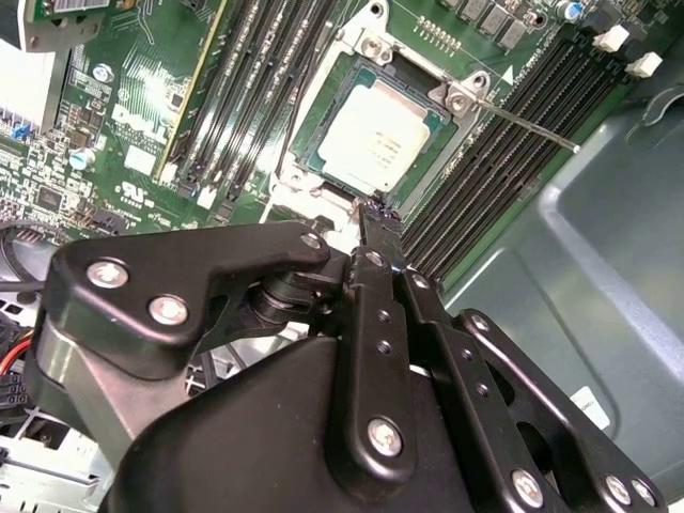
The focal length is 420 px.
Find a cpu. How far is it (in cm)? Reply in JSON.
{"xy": [374, 140], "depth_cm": 19.9}
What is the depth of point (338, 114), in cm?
19.3
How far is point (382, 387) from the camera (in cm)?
7.3
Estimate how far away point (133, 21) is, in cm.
17.7
